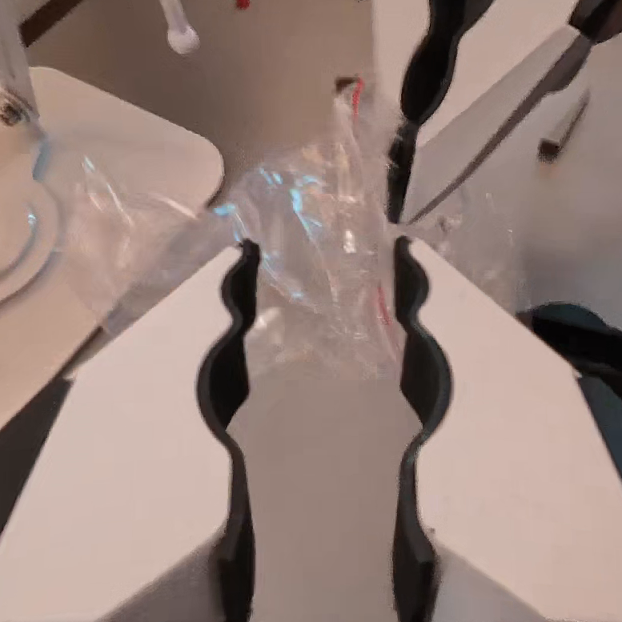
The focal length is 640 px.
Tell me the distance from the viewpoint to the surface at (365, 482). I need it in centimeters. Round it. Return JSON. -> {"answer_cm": 26}
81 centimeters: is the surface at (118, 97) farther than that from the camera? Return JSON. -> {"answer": false}
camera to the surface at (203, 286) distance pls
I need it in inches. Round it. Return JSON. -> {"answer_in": 5}
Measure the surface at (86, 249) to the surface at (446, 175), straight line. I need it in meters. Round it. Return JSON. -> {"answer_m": 0.21}
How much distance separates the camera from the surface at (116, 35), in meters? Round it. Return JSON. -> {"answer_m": 0.41}
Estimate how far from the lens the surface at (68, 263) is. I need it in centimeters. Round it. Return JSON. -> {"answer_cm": 32}
